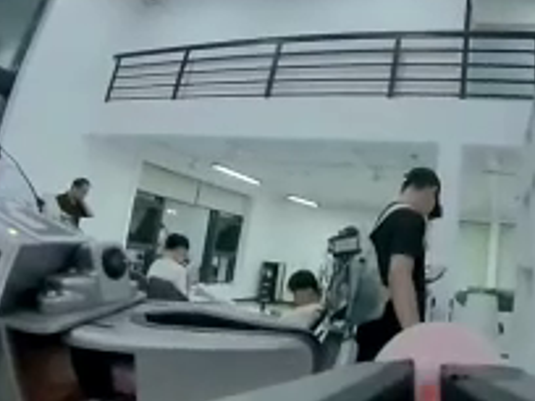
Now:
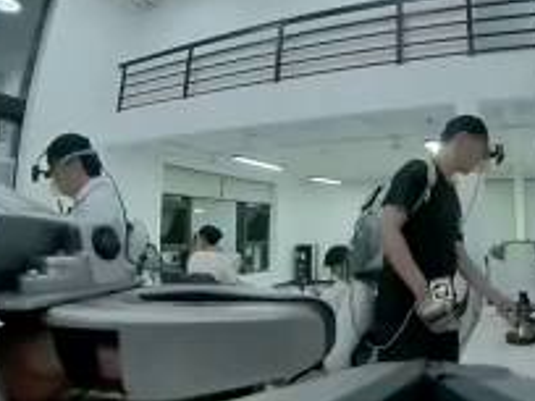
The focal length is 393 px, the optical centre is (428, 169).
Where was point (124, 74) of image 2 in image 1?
[118, 65]
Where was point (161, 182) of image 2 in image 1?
[137, 178]
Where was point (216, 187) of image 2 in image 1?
[192, 192]
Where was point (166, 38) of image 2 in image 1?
[166, 36]
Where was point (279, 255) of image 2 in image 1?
[245, 269]
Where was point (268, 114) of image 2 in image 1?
[255, 127]
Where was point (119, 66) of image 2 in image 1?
[114, 57]
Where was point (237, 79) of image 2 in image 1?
[229, 89]
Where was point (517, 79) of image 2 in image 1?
[503, 128]
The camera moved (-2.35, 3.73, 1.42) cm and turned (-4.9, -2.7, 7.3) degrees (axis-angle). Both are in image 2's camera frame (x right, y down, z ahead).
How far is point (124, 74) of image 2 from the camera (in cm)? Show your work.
In image 1: (118, 65)
Lens distortion: too large to triangulate
Depth by eye ≈ 494.8 cm
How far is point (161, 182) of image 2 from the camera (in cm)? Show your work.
In image 1: (137, 178)
Lens distortion: too large to triangulate
Depth by eye ≈ 580.3 cm
